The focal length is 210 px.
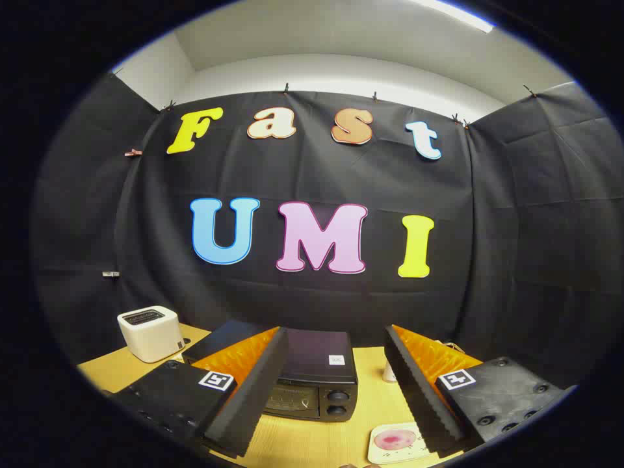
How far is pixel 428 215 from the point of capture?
2.858 ft

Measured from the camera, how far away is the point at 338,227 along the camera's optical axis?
2.820 ft

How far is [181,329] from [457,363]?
1.023 m

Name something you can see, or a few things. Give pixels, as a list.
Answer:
- toaster oven [314, 377]
- flat pinkish food [393, 440]
- rounded white toaster [149, 333]

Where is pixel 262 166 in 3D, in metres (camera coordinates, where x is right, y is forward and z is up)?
(-0.230, 0.902, 0.350)

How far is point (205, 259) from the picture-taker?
0.839m

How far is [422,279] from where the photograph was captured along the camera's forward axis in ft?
2.729

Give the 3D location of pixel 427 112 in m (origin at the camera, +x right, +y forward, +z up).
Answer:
(0.688, 0.980, 0.900)

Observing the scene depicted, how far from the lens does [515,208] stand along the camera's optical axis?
25.20 inches

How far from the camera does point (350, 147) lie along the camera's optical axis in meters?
0.925

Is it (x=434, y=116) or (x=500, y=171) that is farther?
(x=434, y=116)

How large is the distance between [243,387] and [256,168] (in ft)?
3.150

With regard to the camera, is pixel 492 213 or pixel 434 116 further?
pixel 434 116

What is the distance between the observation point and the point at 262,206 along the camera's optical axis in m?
0.875

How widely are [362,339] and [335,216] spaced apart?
0.615 meters

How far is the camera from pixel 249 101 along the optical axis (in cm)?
96.5

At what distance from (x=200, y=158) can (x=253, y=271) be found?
0.690 meters
